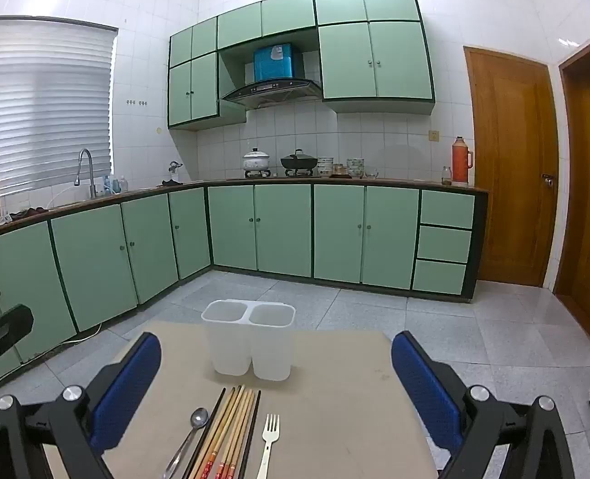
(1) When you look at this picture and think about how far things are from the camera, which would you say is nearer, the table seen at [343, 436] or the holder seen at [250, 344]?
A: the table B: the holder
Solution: A: the table
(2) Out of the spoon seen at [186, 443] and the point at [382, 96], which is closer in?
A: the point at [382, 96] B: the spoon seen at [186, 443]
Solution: B: the spoon seen at [186, 443]
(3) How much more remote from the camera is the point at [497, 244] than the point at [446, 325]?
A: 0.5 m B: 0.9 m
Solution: A: 0.5 m
